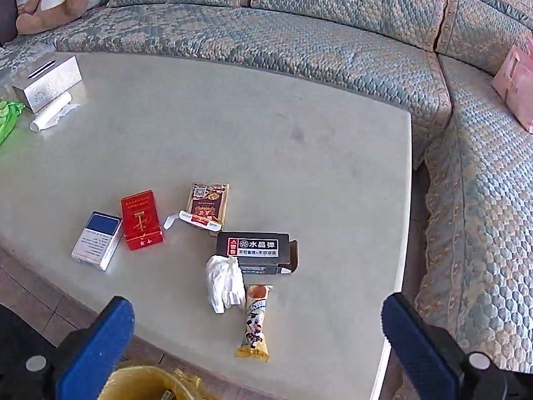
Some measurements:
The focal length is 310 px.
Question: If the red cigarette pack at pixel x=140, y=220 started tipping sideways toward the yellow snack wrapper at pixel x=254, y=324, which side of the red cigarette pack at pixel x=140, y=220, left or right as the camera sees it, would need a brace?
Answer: right

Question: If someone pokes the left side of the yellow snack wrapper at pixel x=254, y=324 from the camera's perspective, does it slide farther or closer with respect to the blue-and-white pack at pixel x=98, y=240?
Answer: farther

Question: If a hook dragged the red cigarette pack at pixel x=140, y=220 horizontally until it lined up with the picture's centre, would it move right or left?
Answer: right

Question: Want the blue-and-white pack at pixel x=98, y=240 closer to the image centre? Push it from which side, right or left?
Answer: left

